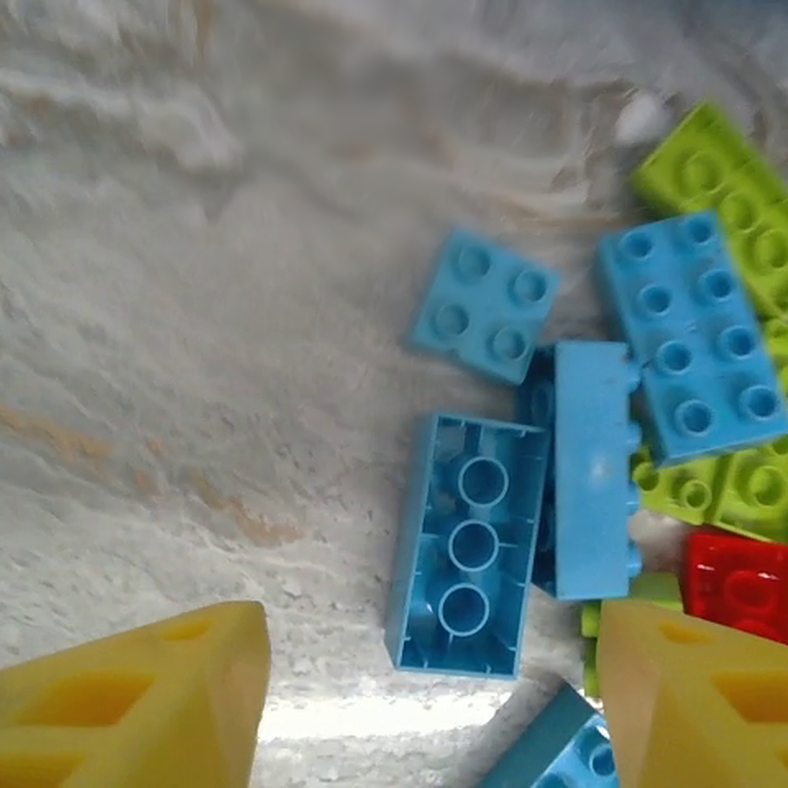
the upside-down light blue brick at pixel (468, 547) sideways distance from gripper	Right by 0.4 in
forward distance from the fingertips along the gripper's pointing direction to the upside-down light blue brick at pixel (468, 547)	2.5 in
